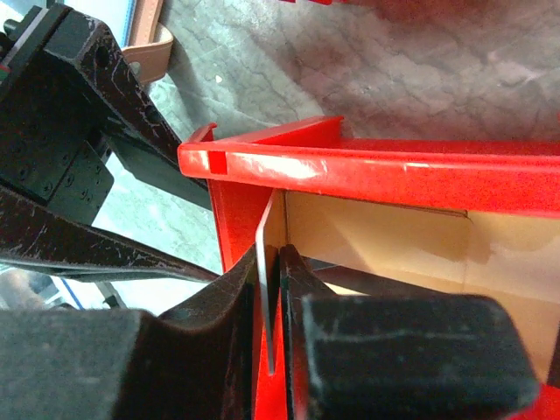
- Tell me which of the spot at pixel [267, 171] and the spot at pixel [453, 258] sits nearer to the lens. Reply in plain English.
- That would be the spot at pixel [267, 171].
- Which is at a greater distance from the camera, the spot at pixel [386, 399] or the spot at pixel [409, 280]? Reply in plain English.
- I think the spot at pixel [409, 280].
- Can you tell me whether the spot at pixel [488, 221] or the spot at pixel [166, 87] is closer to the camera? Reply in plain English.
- Going with the spot at pixel [488, 221].
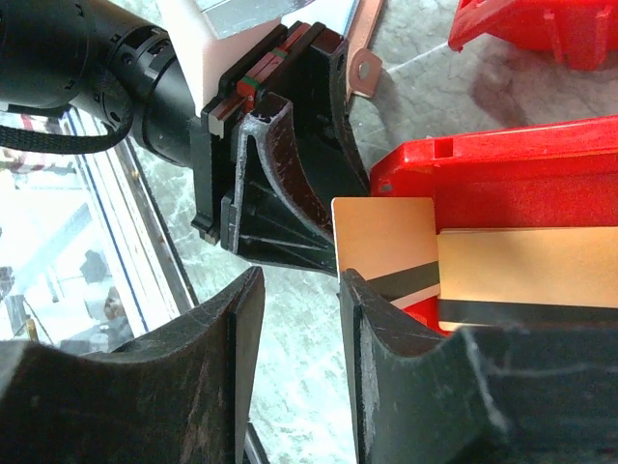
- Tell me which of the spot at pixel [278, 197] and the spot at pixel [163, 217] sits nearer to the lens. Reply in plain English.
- That would be the spot at pixel [278, 197].
